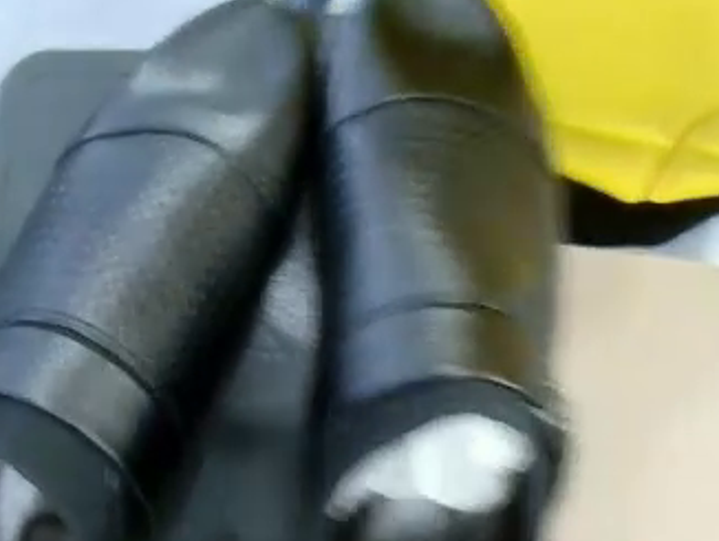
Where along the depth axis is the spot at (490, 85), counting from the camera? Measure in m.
0.253
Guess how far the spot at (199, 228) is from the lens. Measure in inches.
9.2
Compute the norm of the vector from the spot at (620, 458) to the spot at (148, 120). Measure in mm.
272
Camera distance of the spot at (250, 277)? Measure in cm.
24.7
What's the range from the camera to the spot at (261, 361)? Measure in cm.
28.7
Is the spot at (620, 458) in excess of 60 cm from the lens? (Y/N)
N
